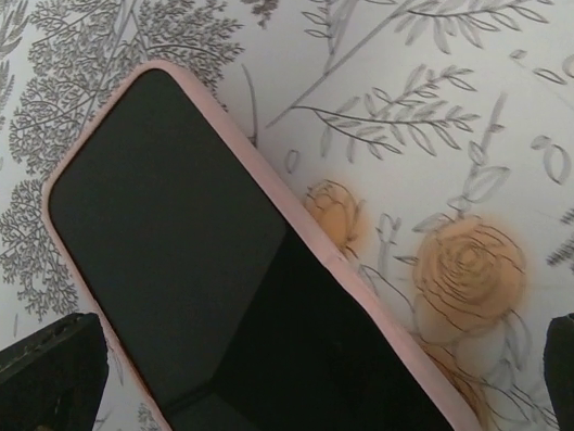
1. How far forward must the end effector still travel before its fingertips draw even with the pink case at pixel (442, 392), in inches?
0.3 in or so.
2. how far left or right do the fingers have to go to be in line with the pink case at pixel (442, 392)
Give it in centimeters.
About 2.8 cm to the right.
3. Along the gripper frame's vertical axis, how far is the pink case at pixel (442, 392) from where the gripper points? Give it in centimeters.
It's 2.5 cm down.
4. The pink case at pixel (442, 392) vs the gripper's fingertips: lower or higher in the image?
In the image, the pink case at pixel (442, 392) appears lower than the gripper's fingertips.
